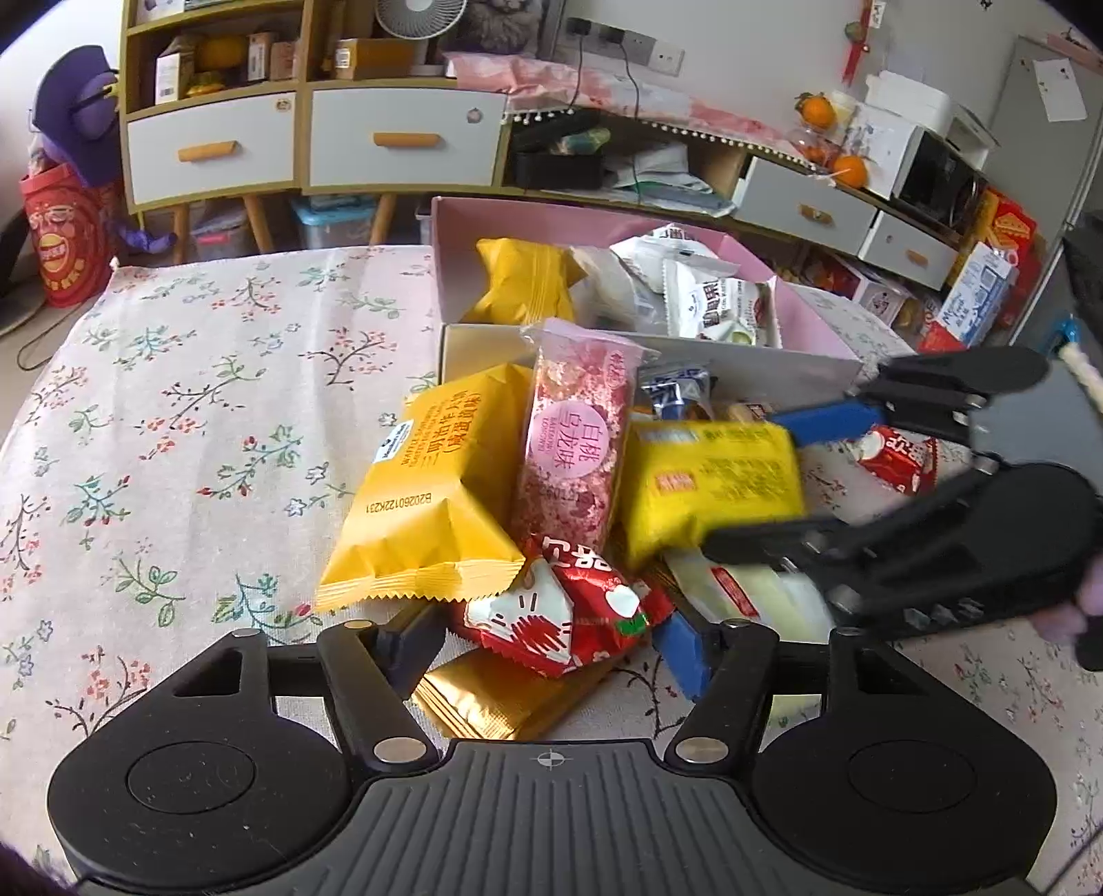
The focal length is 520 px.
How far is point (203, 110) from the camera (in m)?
0.587
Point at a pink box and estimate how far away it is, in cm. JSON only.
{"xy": [813, 368], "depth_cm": 26.5}
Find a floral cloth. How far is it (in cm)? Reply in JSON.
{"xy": [185, 458], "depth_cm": 19.0}
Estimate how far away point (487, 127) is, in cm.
79.8
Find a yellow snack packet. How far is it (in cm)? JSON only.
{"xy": [691, 477], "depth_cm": 18.2}
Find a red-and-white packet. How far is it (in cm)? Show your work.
Pixel: (584, 378)
Edge pixels: (529, 428), (622, 449)
Size in the image = √((622 - 529)² + (449 - 428)²) = 95 px
True size ≈ 3.3 cm
Depth = focal length · true size / size in the image = 520 · 3.3 / 95 = 18.1 cm
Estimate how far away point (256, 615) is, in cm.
15.3
